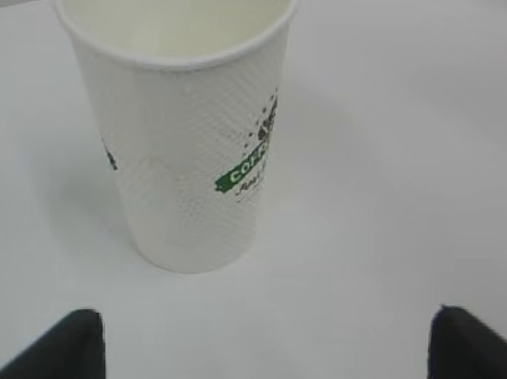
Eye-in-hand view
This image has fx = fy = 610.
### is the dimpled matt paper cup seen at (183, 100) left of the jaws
Yes.

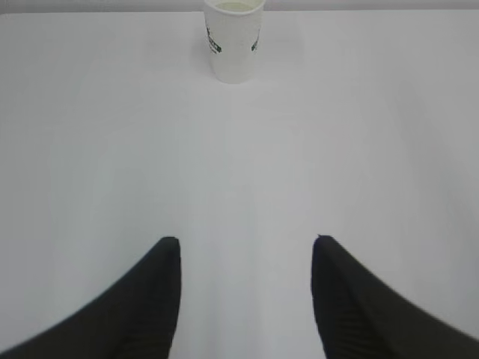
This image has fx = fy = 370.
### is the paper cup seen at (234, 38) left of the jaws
Yes.

